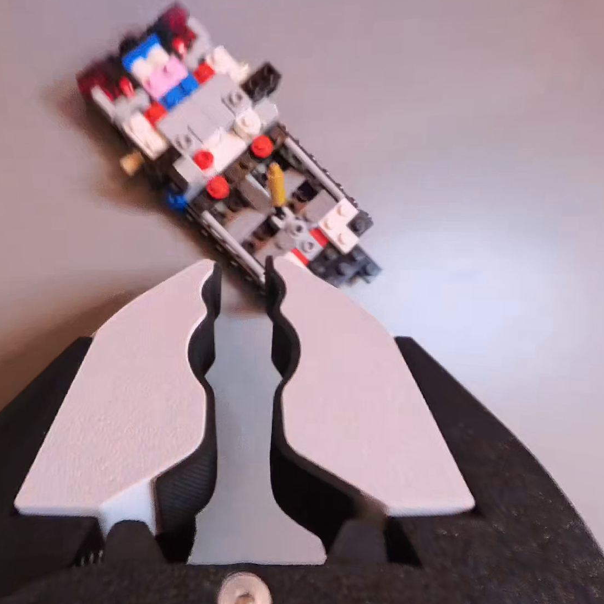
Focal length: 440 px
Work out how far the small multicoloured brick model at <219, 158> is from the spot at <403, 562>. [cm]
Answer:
13.7 cm
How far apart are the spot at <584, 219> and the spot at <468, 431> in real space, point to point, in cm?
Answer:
19.2 cm
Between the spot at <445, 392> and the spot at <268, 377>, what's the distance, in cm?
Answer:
10.0 cm
